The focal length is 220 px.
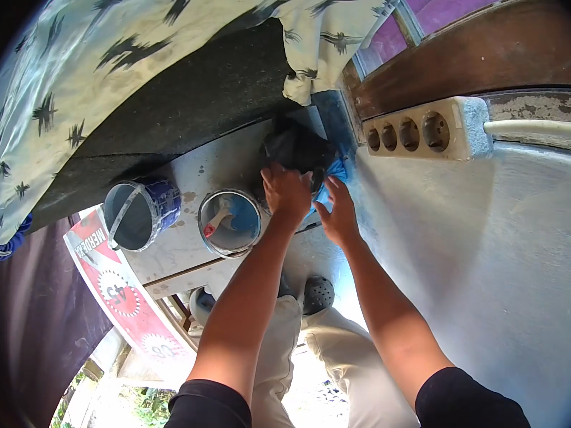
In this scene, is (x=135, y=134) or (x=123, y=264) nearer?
(x=135, y=134)

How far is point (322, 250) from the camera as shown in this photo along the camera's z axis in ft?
2.381

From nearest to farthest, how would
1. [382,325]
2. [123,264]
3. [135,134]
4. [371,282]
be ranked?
[135,134], [382,325], [371,282], [123,264]

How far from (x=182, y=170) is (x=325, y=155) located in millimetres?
429

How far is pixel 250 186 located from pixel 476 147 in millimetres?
600

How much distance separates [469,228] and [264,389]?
0.426 metres

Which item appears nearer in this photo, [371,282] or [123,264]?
[371,282]

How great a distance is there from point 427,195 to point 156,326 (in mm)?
1075

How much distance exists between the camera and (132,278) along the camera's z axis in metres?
0.697

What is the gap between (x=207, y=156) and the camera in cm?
61.8

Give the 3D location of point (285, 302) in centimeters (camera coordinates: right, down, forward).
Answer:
(-0.3, 27.6, 64.9)

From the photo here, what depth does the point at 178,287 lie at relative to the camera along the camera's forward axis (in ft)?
2.384

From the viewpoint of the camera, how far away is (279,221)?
1.264 feet

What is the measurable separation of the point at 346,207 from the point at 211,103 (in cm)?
32.6

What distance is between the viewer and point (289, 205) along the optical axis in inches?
15.71

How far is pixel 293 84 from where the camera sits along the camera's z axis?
29.3 centimetres

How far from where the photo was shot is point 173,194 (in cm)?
59.5

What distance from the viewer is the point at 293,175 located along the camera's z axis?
0.435m

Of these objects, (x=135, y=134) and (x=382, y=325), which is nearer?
(x=135, y=134)

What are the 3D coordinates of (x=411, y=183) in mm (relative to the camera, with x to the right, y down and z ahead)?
(190, -48, 291)

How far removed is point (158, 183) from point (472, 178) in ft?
2.195

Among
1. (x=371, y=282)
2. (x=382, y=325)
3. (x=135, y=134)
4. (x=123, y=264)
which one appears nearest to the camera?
(x=135, y=134)

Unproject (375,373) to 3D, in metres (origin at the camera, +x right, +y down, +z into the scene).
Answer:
(0.167, 0.310, 0.314)
